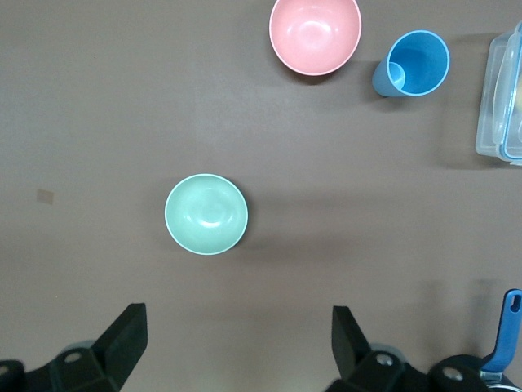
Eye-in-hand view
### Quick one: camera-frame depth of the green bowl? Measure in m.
Roughly 0.556 metres.

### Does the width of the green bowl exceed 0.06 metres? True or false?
True.

